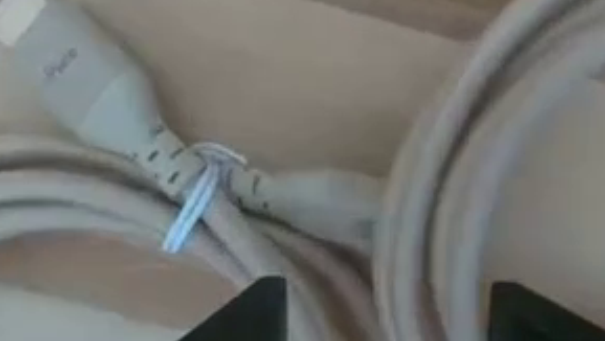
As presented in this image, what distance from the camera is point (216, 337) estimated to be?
0.266 ft

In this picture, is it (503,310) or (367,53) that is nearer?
(503,310)

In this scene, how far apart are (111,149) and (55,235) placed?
1.20 inches

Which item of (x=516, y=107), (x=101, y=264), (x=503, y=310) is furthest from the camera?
(x=101, y=264)

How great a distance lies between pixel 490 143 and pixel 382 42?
3.5cm

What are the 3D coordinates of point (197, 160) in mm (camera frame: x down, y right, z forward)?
(-2, -23, 153)

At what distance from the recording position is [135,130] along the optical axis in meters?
0.153

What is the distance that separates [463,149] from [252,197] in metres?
0.050

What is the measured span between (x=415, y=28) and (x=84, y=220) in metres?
0.086

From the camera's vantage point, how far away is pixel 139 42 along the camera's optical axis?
0.153 metres

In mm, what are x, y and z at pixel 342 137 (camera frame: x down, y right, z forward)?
(-8, 9, 157)

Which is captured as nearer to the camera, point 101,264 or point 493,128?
point 493,128

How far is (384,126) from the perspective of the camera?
155mm

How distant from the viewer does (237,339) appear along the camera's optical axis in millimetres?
80

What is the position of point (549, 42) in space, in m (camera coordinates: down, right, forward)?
(-0.025, 0.048, 0.130)

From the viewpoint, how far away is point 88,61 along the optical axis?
0.149 metres

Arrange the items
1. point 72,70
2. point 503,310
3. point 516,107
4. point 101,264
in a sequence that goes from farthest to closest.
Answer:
point 101,264
point 72,70
point 516,107
point 503,310

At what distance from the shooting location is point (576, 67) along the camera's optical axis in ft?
0.414

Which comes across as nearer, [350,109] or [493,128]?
[493,128]

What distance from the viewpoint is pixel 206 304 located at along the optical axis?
0.573 ft

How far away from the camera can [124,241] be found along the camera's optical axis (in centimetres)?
17.0

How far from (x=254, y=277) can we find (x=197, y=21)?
0.058m

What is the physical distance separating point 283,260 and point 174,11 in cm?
6.0
